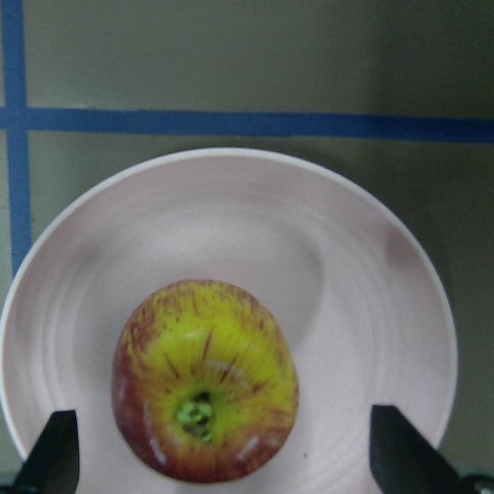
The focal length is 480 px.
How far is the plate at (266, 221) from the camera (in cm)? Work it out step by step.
Physical span ≈ 19.0 cm
Opposite edges: (0, 321), (452, 321)
Span in pixels = 452 − 0 = 452 px
Depth = focal length × physical span / span in pixels = 480 × 19.0 / 452 = 20.2 cm
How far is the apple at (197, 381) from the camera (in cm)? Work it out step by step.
Physical span ≈ 6.6 cm
Opposite edges: (111, 381), (297, 381)
Span in pixels = 297 − 111 = 186 px
Depth = focal length × physical span / span in pixels = 480 × 6.6 / 186 = 17.0 cm
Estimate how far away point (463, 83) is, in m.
0.20
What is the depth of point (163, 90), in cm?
20.7
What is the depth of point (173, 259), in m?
0.22
